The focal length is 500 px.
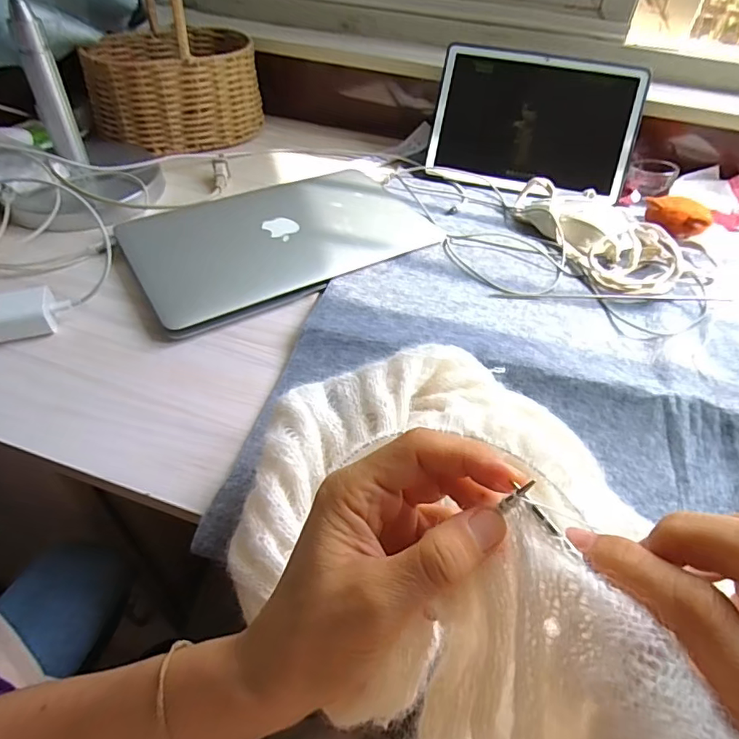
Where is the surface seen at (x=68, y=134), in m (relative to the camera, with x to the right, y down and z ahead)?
(-0.332, -0.259, 0.555)

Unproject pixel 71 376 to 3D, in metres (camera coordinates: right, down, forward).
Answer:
(-0.242, 0.006, 0.410)

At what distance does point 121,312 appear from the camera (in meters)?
0.450

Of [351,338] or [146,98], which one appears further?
[146,98]

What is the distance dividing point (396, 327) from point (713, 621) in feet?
1.072

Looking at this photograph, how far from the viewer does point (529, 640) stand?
0.533ft

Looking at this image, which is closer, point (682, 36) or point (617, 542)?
point (617, 542)

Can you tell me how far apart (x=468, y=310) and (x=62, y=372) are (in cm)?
35.4

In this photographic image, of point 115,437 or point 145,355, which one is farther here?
point 145,355

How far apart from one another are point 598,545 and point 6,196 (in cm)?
64.9

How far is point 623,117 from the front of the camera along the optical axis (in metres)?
0.601

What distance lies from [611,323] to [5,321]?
1.721 ft

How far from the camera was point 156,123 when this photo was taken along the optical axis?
2.139 ft

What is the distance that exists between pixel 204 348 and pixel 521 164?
1.498ft

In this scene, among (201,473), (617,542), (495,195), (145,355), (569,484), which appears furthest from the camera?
(495,195)

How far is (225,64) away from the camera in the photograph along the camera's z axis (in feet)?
2.154

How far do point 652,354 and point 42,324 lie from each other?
20.56 inches

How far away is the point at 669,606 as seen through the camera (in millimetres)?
145

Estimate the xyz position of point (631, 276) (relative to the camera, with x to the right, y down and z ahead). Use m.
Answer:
(0.269, -0.096, 0.517)

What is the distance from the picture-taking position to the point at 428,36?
2.321 feet

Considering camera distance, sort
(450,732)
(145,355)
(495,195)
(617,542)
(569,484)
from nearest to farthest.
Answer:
(617,542), (450,732), (569,484), (145,355), (495,195)

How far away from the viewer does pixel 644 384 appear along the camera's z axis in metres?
0.397

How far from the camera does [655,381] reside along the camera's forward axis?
1.346 feet
